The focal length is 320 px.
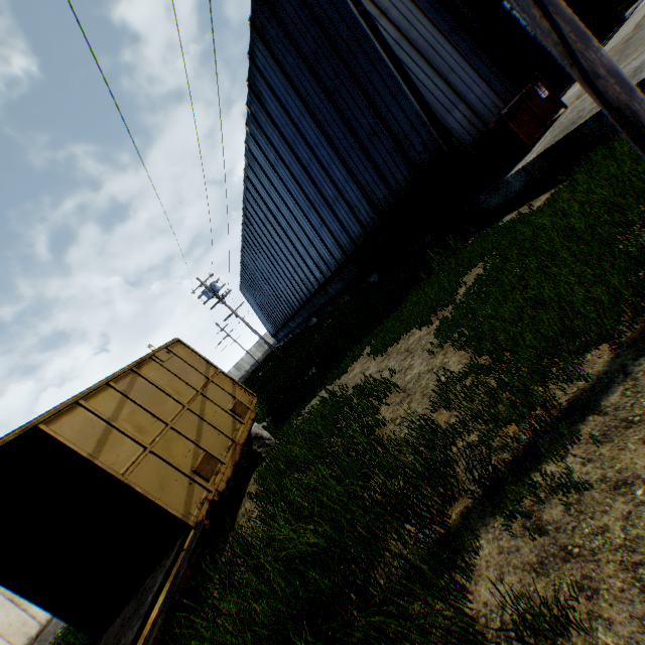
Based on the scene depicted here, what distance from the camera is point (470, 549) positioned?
2.33 metres

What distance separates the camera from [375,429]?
5.08m

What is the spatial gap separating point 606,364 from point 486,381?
1.11 metres

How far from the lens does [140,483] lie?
18.3 feet

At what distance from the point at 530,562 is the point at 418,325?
5.09 m

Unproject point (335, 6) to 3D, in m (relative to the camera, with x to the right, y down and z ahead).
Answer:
(0.37, -9.35, 9.54)

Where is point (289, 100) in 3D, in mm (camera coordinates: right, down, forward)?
(-1410, -9566, 13883)

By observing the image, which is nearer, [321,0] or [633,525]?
[633,525]

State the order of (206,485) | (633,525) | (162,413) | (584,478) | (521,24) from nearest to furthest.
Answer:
(633,525), (584,478), (206,485), (162,413), (521,24)

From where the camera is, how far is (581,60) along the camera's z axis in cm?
243

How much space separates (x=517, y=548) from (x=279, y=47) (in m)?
16.3

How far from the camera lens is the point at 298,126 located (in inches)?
567

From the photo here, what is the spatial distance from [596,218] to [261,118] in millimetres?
16790

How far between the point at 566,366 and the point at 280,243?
2358 cm

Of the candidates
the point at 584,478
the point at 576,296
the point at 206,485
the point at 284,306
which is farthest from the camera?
the point at 284,306

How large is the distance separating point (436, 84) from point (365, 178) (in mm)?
3740

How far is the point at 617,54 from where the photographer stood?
873 cm

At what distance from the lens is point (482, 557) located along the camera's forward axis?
7.75 feet

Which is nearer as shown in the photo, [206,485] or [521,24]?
[206,485]

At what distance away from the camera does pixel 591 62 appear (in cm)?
241

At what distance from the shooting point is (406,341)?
7109mm

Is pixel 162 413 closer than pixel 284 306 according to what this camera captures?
Yes

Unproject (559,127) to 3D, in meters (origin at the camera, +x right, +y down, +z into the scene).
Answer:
(5.62, -4.62, 7.64)
